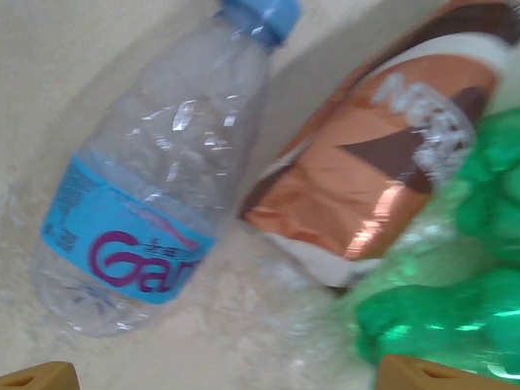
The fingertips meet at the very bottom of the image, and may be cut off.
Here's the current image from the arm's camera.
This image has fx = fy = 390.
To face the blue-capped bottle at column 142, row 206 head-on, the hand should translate 3.2 cm left and 1.6 cm up.
